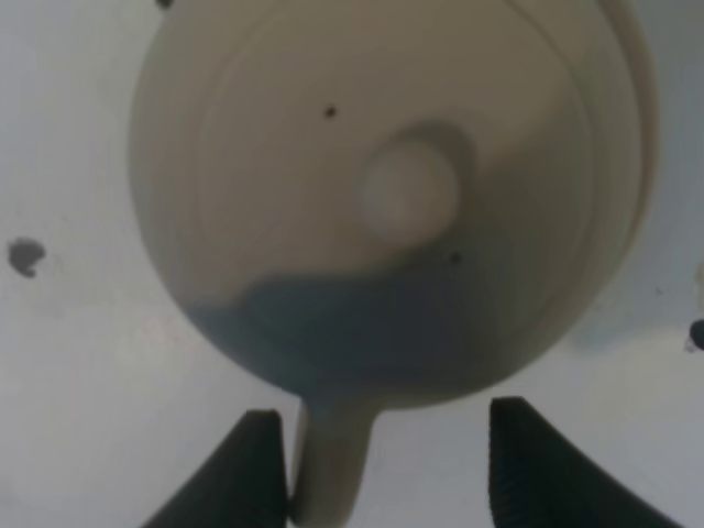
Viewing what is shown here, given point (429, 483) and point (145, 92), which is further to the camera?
point (429, 483)

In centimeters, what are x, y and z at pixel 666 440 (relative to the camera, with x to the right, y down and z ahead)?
(8.2, 4.6, 17.8)

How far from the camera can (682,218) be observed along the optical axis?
0.160 metres

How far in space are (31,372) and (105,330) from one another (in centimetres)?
2.4

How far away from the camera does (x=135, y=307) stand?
17.2 cm

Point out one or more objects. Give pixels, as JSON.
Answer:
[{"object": "brown teapot", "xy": [329, 165]}]

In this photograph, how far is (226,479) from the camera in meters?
0.092

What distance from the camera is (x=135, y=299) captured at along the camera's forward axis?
17.2 cm

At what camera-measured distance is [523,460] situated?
94 mm

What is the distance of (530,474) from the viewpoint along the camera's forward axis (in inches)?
3.60

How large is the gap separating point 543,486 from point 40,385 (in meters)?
0.142

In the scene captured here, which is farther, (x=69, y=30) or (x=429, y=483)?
(x=429, y=483)

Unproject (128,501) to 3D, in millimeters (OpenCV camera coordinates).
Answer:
(-63, 65, 188)

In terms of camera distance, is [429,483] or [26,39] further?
[429,483]

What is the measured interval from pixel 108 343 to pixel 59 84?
0.214ft

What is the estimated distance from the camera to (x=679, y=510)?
18.5 centimetres

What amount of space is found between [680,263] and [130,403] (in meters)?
0.144

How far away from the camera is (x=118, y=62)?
156 millimetres
